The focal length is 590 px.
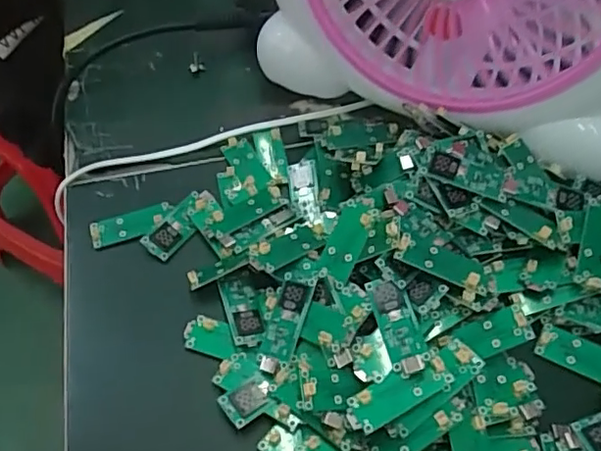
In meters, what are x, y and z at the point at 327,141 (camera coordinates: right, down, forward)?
(0.018, -0.054, 0.382)

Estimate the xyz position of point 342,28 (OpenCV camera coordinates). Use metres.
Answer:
(0.025, -0.117, 0.352)

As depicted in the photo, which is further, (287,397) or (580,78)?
(580,78)

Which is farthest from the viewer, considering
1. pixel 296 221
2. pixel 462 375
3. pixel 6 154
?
pixel 6 154

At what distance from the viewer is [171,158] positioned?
38.8cm

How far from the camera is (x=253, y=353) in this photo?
301mm

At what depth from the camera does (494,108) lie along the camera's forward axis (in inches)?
13.65

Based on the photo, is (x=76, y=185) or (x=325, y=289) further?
(x=76, y=185)

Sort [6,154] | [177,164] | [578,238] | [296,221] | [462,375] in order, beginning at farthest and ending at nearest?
1. [6,154]
2. [177,164]
3. [296,221]
4. [578,238]
5. [462,375]

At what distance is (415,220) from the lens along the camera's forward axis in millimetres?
310

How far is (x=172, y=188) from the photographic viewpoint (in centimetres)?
37.8

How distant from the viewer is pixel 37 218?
1.34 m

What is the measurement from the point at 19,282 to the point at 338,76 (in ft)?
3.66

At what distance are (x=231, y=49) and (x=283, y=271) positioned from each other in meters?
0.21

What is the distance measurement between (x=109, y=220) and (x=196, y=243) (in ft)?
0.18

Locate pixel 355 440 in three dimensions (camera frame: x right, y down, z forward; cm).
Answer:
(2.5, 9.9, 27.4)

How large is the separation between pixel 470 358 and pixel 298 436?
8.9 cm

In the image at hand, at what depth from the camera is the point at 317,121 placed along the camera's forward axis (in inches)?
15.83

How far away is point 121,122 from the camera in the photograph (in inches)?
16.11

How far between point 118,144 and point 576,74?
0.28 metres

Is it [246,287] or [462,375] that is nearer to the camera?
[462,375]

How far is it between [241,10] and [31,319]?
109.1 cm

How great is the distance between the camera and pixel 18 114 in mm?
744
